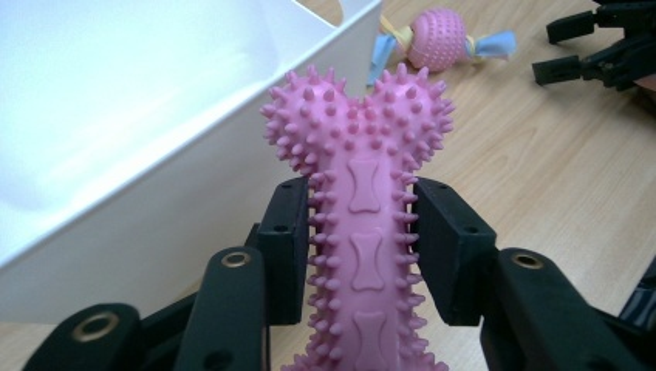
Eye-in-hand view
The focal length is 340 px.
Q: In this picture, how far from the camera is the spot at pixel (486, 189)? Use centimetres. Number only.
A: 29
Q: Which is farther from the spot the photo was taken from, the spot at pixel (8, 121) or the spot at pixel (273, 258)?
A: spot at pixel (8, 121)
Q: the camera and the spot at pixel (266, 197) more than 30 centimeters apart? (yes/no)
A: No.
Q: What is the Euclidean distance between the spot at pixel (266, 197) and the spot at pixel (273, 258)? Use centimetres. Number only.
A: 16
Q: What's the depth of the spot at pixel (370, 136) in this frame? Use centimetres. Number only.
A: 9
Q: How far off is the spot at pixel (92, 71) from the spot at pixel (399, 107)? Use centimetres. Number only.
A: 27
Q: Can you see whether the spot at pixel (399, 107) or the spot at pixel (92, 71) is farther from the camera?
A: spot at pixel (92, 71)
